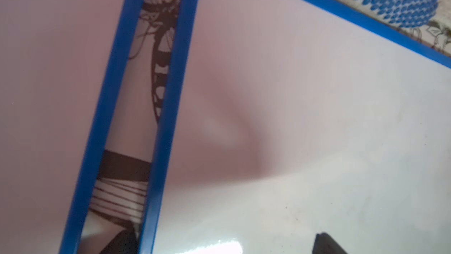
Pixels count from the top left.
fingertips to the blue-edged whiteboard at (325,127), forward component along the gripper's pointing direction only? about 4.4 centimeters
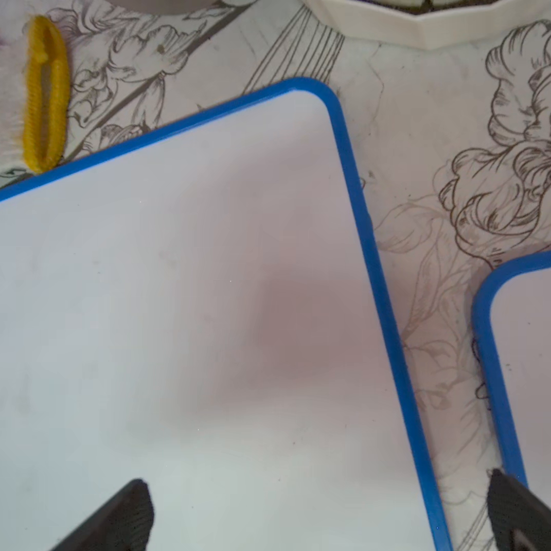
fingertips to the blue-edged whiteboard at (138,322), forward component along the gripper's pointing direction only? about 7.5 centimeters
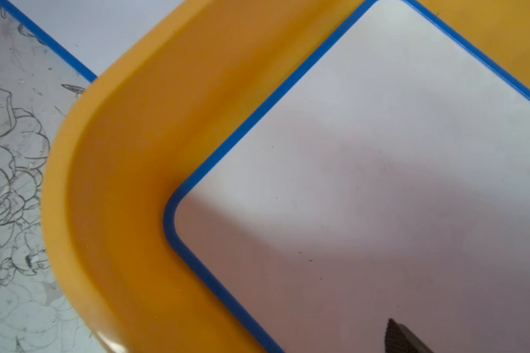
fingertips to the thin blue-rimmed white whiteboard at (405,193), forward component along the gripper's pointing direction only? about 8.2 centimeters
